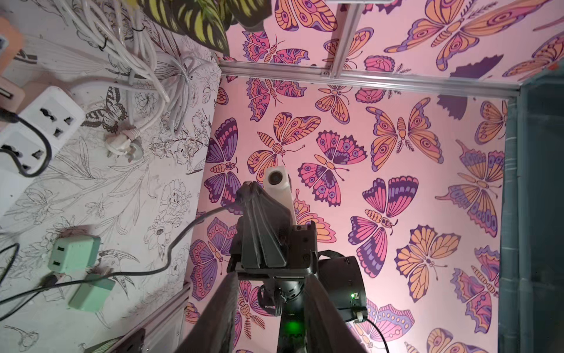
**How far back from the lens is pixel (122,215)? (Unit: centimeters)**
37.6 cm.

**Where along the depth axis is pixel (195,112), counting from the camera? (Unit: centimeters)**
57.6 cm or so.

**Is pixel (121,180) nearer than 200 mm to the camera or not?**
nope

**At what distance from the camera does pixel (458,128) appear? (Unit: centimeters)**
Pixel (458,128) sits about 62.1 cm away.

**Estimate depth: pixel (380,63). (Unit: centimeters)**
I'd estimate 60.6 cm.

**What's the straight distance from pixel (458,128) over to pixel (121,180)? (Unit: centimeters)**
About 91.1 cm.

